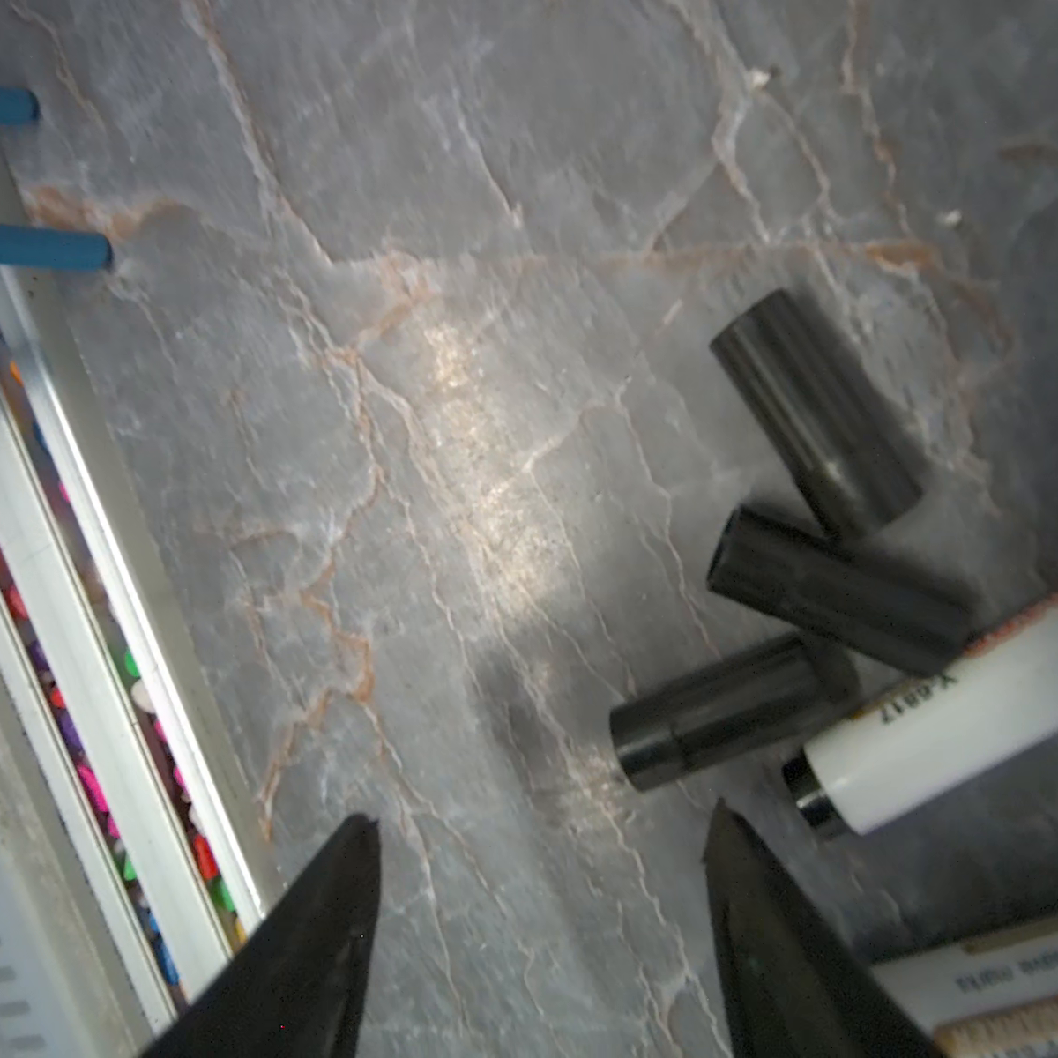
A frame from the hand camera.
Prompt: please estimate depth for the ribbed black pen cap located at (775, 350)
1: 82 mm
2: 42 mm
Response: 1

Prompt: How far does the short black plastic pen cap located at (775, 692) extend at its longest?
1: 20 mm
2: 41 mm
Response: 2

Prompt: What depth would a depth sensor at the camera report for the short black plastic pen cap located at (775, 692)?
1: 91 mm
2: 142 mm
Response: 1

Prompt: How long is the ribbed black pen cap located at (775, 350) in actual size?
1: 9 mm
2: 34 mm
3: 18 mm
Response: 2

